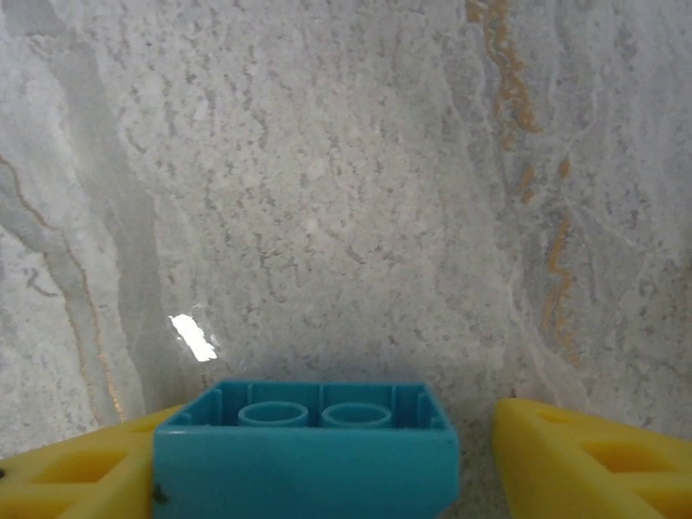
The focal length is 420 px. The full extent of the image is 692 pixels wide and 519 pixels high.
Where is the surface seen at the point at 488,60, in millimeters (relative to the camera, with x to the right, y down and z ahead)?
(33, -47, 98)

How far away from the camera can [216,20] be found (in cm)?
10.0

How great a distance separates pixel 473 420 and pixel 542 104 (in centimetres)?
7.4

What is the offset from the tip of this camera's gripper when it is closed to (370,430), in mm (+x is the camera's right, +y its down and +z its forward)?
(3, -8, -26)

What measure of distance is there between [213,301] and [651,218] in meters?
0.10

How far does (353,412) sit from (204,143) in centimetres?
6.9

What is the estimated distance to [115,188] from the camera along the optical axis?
0.10m

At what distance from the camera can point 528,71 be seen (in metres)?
0.10

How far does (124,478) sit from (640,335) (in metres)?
0.10

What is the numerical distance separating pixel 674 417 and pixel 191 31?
5.61 inches

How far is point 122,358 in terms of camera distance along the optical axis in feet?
0.32

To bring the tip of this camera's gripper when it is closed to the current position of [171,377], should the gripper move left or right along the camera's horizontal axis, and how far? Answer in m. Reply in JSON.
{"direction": "left", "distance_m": 0.042}

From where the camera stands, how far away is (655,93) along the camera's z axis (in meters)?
0.10

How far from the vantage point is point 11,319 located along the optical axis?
3.88 inches

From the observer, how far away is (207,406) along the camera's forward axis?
0.284ft

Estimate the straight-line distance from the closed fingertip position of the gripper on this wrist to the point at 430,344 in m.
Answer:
0.02

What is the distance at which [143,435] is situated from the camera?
0.07 m

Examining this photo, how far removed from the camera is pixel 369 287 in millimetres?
97

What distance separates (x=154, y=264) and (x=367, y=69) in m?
0.07

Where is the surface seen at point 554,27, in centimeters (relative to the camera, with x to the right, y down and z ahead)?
(4.9, -5.5, 9.8)

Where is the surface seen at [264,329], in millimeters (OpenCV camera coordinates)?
(-19, 16, 97)
